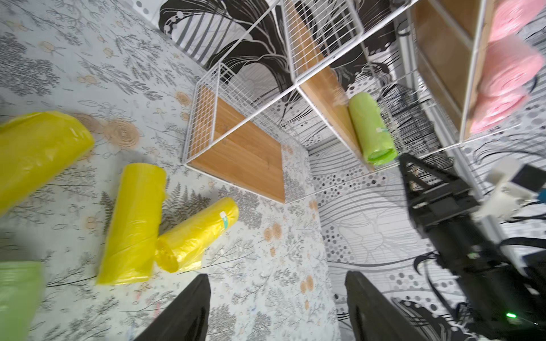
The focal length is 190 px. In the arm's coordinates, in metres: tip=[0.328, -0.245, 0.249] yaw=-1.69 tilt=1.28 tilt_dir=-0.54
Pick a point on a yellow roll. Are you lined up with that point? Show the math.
Yellow roll: pixel (182, 244)
Spot straight below the gripper: (104, 297)
Gap right in the picture ≈ 0.048 m
Gap up in the picture ≈ 0.056 m
Picture right, in the arm's axes = (cos(yaw), sin(yaw)) = (cos(-1.69), sin(-1.69)) = (-0.119, -0.993)
Picture up, in the arm's axes = (-sin(yaw), cos(yaw)) = (0.993, -0.119)
Move = gap right · picture right + gap up · picture up = 0.048 · (-0.119, -0.993) + 0.056 · (0.993, -0.119) = (0.050, -0.054) m
Goal = tip + move = (0.328, -0.245) + (0.050, -0.054) = (0.378, -0.299) m
Distance to move = √(0.050² + (-0.054)²) = 0.074 m
Lined up (within 0.02 m)? 0.074 ≥ 0.02, so no
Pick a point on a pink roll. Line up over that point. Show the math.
Pink roll: pixel (503, 59)
Spot straight below the gripper: (104, 297)
Gap right in the picture ≈ 0.158 m
Gap up in the picture ≈ 0.207 m
Picture right, in the arm's axes = (cos(yaw), sin(yaw)) = (cos(-1.69), sin(-1.69)) = (-0.119, -0.993)
Picture up, in the arm's axes = (-sin(yaw), cos(yaw)) = (0.993, -0.119)
Move = gap right · picture right + gap up · picture up = 0.158 · (-0.119, -0.993) + 0.207 · (0.993, -0.119) = (0.187, -0.182) m
Goal = tip + move = (0.328, -0.245) + (0.187, -0.182) = (0.515, -0.427) m
Distance to move = √(0.187² + (-0.182)²) = 0.261 m
Lined up already (within 0.02 m)? 0.261 ≥ 0.02, so no
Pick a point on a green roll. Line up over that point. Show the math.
Green roll: pixel (378, 148)
Spot straight below the gripper: (104, 297)
Gap right in the picture ≈ 0.227 m
Gap up in the picture ≈ 0.207 m
Picture right, in the arm's axes = (cos(yaw), sin(yaw)) = (cos(-1.69), sin(-1.69)) = (-0.119, -0.993)
Picture up, in the arm's axes = (-sin(yaw), cos(yaw)) = (0.993, -0.119)
Move = gap right · picture right + gap up · picture up = 0.227 · (-0.119, -0.993) + 0.207 · (0.993, -0.119) = (0.179, -0.250) m
Goal = tip + move = (0.328, -0.245) + (0.179, -0.250) = (0.507, -0.495) m
Distance to move = √(0.179² + (-0.250)²) = 0.307 m
Lined up already (within 0.02 m)? 0.307 ≥ 0.02, so no
